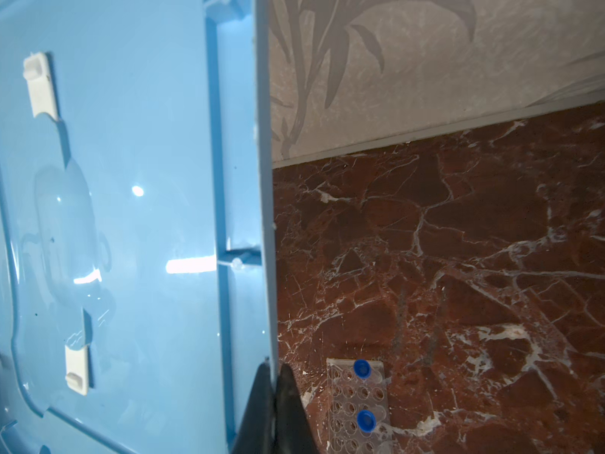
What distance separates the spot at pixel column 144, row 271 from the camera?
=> approximately 4 inches
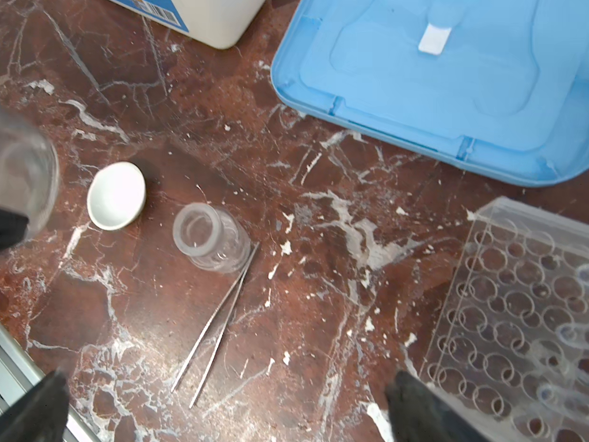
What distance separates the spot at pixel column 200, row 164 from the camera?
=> approximately 12 inches
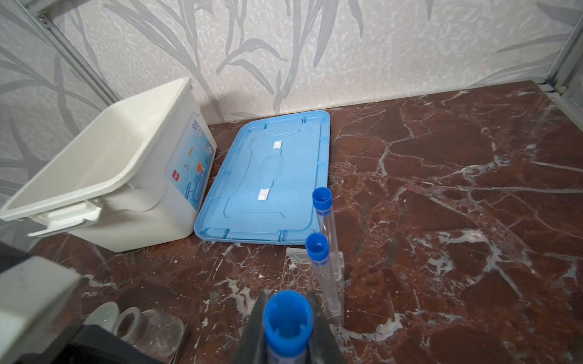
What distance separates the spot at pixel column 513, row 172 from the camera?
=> approximately 12 inches
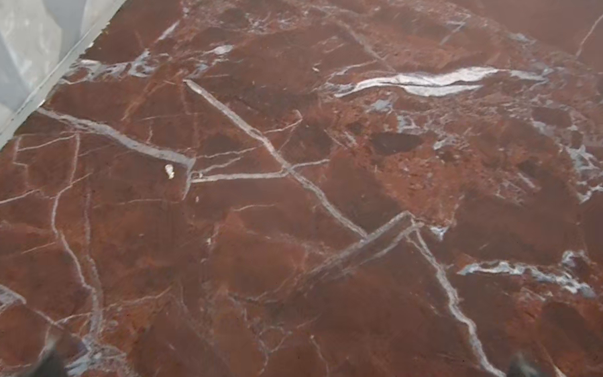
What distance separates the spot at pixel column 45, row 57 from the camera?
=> approximately 13 inches
